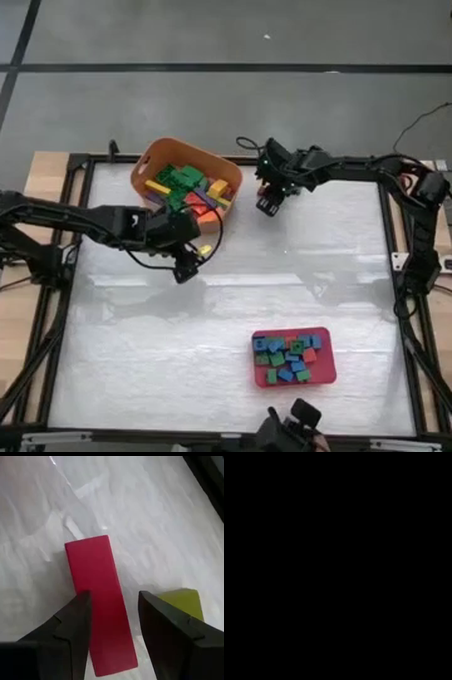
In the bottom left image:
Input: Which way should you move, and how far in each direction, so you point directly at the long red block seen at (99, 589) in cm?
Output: left: 0.7 / up: 0.9
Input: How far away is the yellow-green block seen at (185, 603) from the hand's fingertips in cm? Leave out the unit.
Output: 4.1
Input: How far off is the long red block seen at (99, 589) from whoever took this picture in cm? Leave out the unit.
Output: 10.4
